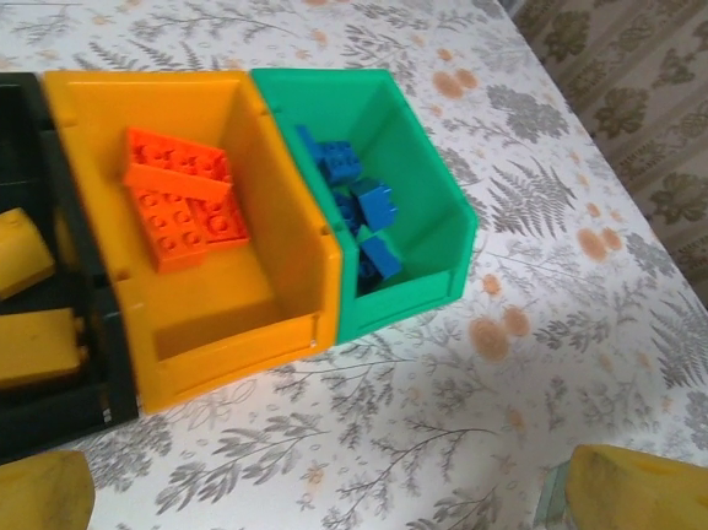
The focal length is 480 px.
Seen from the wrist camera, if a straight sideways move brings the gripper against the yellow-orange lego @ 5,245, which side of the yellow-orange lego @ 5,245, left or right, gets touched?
right
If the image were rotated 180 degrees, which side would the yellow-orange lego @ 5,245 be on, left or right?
right
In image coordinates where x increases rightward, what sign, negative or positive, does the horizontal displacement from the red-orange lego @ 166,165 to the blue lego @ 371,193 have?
positive
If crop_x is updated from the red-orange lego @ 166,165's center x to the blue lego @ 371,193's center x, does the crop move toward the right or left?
right
